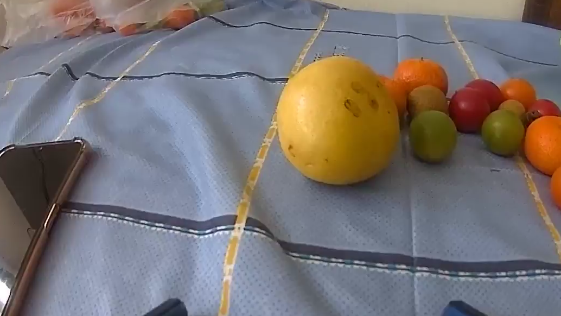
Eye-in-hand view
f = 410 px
[request] What's the minimum gripper opening that fits around the large yellow citrus fruit (millimeters)?
[reply] 59 mm
[request] How far away from the viewer does the large yellow citrus fruit sit (millimeters)?
[reply] 177 mm
[request] I'd like the distance from the camera to the small orange at (552,140). In millimeters, please.
[reply] 215 mm
[request] What distance is the blue cloth from the camera at (millimeters)?
[reply] 169 mm
